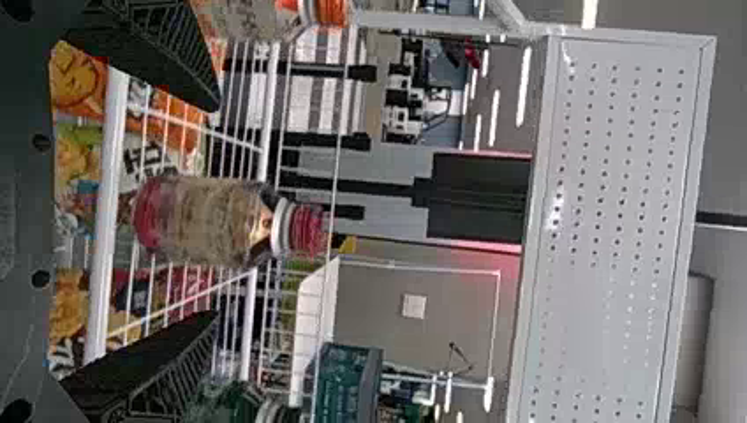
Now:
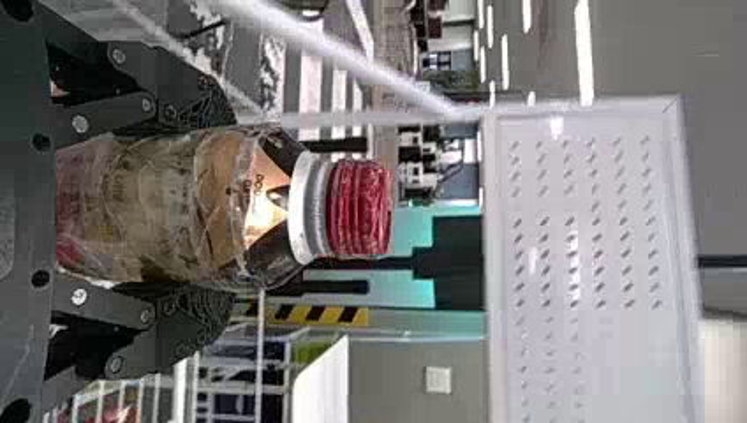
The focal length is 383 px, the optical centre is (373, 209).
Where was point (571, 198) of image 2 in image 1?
[612, 114]
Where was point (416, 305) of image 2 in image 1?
[401, 238]
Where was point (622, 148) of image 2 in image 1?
[661, 79]
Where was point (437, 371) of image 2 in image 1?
[414, 298]
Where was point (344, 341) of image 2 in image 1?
[336, 262]
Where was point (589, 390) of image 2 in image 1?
[600, 267]
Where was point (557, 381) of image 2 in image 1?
[577, 259]
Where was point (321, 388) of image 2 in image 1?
[318, 297]
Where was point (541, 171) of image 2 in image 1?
[591, 89]
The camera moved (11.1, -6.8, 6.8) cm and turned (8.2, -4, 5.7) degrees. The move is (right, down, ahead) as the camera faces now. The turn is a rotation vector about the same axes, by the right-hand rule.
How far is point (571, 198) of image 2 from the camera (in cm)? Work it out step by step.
Match in image 1: (612, 114)
Lens distortion: small
Corrected for the turn = (612, 114) rotated by (-8.2, 4, -5.7) degrees = (635, 143)
Disparity in x = 635 - 571 = 64 px
Pixels from centre = 635 - 373 = 262 px
Depth = (focal length · move right - pixels from centre · move ahead) / disparity = (383 · 11.1 - 262 · 6.8) / 64 = (4251.3 - 1781.6) / 64 = 2469.7 / 64 = 38.6 cm
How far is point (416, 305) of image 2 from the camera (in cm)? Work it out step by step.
Match in image 1: (401, 238)
Lens distortion: small
Corrected for the turn = (401, 238) rotated by (-8.2, 4, -5.7) degrees = (435, 290)
Disparity in x = 435 - 416 = 19 px
Pixels from centre = 435 - 373 = 62 px
Depth = (focal length · move right - pixels from centre · move ahead) / disparity = (383 · 11.1 - 62 · 6.8) / 19 = (4251.3 - 421.6) / 19 = 3829.7 / 19 = 201.6 cm
